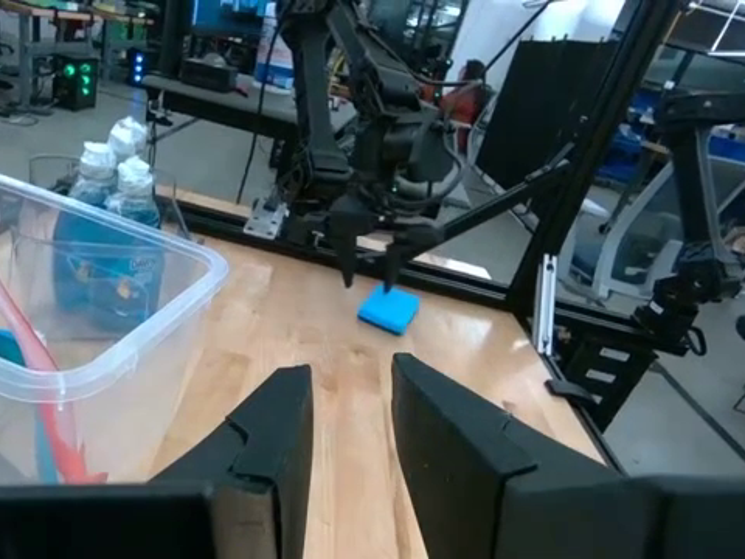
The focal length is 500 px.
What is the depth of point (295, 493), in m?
0.08
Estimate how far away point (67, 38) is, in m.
4.65
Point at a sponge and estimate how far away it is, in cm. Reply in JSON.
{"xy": [388, 311], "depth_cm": 65.9}
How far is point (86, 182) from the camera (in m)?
0.46
